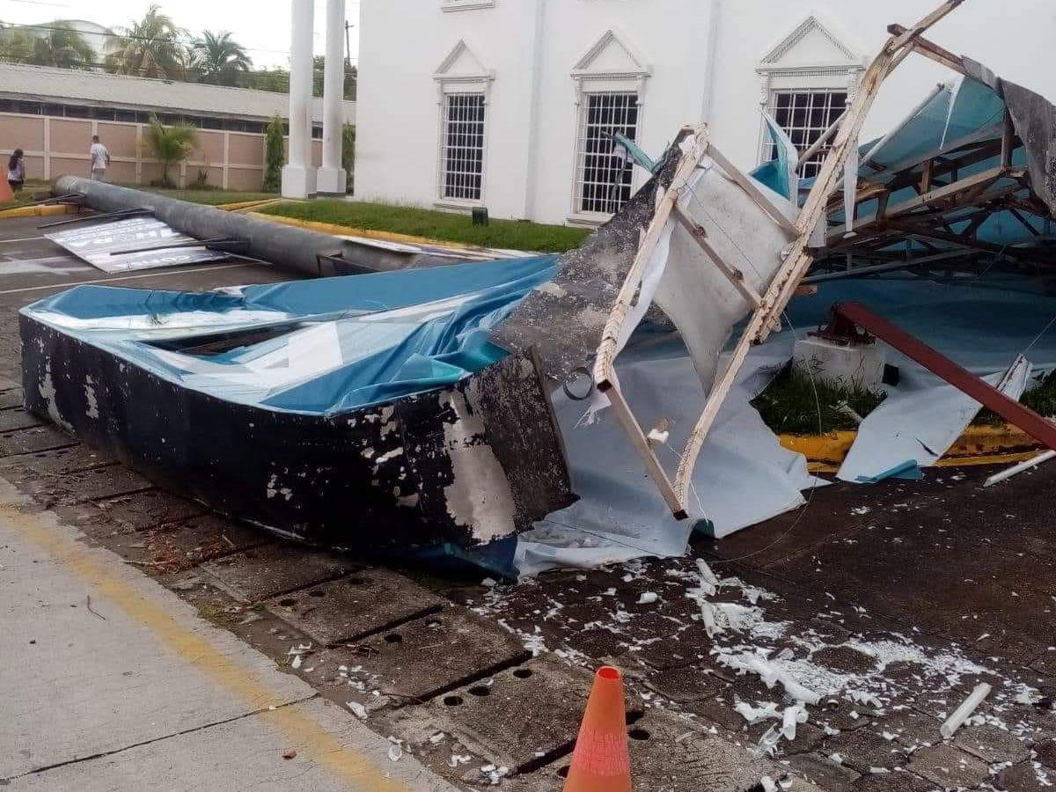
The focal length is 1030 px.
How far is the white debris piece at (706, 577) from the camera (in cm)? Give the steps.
Edge pixels: (703, 559), (711, 596)
Physical span ≈ 18.9 cm
Apparent span = sqrt((711 - 703)^2 + (596 - 559)^2) = 38 px
Distance = focal length * physical span / apparent span = 1030 * 18.9 / 38 = 512.3 cm
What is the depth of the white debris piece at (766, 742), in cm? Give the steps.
Edge pixels: (777, 725), (760, 756)
Physical span ≈ 12.7 cm
Apparent span = sqrt((777 - 760)^2 + (756 - 725)^2) = 35 px
Distance = focal length * physical span / apparent span = 1030 * 12.7 / 35 = 373.7 cm
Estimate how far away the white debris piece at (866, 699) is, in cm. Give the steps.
Edge pixels: (845, 696), (883, 707)
Physical span ≈ 15.4 cm
Apparent span = sqrt((883 - 845)^2 + (707 - 696)^2) = 40 px
Distance = focal length * physical span / apparent span = 1030 * 15.4 / 40 = 396.6 cm
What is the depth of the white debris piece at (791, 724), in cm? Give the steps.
Edge pixels: (802, 704), (782, 735)
Physical span ≈ 14.0 cm
Apparent span = sqrt((802 - 782)^2 + (735 - 704)^2) = 37 px
Distance = focal length * physical span / apparent span = 1030 * 14.0 / 37 = 389.7 cm
